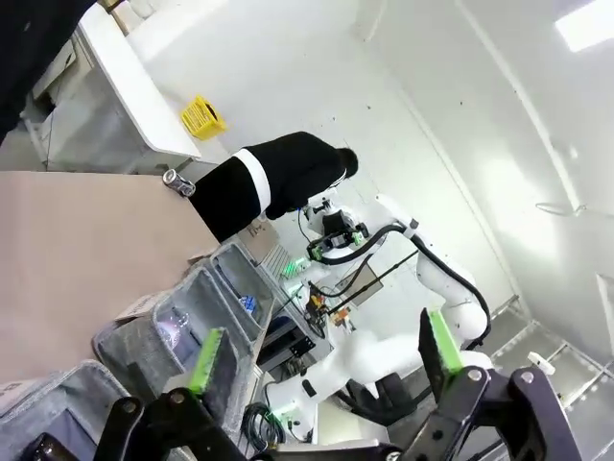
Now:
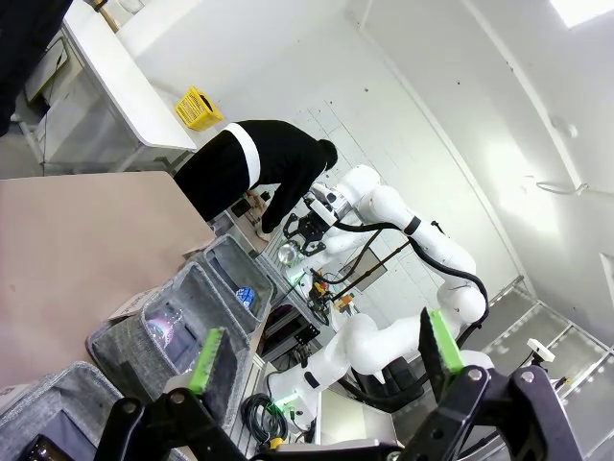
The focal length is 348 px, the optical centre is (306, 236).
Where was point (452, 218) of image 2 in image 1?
[449, 237]
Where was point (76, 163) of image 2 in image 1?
[79, 164]
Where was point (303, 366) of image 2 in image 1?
[302, 375]
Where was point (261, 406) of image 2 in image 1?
[259, 415]
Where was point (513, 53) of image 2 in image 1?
[517, 74]
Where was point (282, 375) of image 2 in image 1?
[280, 384]
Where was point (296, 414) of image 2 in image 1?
[294, 424]
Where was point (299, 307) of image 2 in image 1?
[296, 319]
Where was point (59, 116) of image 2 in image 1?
[65, 116]
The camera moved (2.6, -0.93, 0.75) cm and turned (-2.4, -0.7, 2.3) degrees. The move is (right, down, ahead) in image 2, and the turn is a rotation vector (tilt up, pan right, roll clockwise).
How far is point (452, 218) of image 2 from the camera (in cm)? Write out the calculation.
In image 1: (449, 237)
Lens distortion: too large to triangulate
Estimated depth ≈ 381.0 cm
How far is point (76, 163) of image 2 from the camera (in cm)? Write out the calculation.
In image 1: (79, 164)
Lens distortion: too large to triangulate
Estimated depth ≈ 199.4 cm
